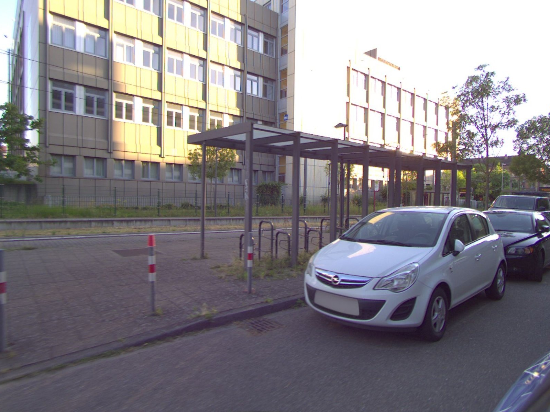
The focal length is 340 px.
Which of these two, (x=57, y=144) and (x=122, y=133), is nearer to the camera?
(x=57, y=144)

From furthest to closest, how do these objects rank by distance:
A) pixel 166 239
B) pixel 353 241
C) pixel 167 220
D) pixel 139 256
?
pixel 167 220 → pixel 166 239 → pixel 139 256 → pixel 353 241

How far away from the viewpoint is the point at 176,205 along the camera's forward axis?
26246 millimetres

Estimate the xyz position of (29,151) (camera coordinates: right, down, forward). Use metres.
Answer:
(-16.50, -3.54, 22.19)

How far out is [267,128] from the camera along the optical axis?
673 cm

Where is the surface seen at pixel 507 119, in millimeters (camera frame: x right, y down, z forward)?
(10171, -3663, 15334)

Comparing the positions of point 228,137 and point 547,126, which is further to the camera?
point 547,126

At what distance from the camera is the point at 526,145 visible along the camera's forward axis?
2449 cm

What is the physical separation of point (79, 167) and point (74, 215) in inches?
344

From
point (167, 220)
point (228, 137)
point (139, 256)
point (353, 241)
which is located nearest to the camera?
point (353, 241)

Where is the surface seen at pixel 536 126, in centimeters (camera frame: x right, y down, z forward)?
(1723, -509, 2319)

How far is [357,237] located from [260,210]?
22654mm

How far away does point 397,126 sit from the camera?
179ft

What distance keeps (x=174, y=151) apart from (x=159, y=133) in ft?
6.35

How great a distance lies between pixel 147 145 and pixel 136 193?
4.13 m

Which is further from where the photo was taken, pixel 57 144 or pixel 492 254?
pixel 57 144

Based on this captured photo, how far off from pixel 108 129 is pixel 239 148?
22.1m

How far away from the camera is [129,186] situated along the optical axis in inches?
1096

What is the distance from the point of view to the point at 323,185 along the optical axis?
39287mm

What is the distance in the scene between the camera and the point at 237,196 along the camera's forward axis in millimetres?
34934

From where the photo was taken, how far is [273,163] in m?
38.0

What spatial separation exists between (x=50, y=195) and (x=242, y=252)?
1988 cm

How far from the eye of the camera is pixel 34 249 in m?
7.18
